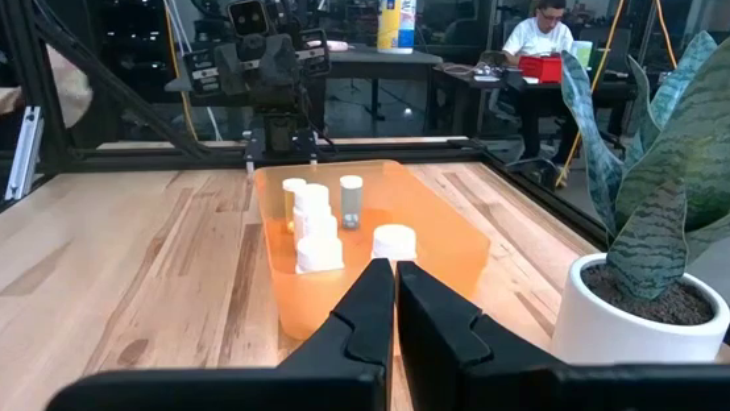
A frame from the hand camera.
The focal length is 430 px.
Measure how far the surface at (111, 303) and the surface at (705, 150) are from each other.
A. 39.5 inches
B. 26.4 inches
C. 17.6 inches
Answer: C
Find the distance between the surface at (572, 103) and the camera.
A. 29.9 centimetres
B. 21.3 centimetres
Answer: A
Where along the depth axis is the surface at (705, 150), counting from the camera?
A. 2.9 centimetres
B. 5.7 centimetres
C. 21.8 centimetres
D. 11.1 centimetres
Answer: C
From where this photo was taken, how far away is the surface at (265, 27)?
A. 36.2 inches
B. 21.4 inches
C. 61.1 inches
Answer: B
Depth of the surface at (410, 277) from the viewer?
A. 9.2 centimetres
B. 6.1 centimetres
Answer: A
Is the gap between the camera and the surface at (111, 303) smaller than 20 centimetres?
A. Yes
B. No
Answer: B
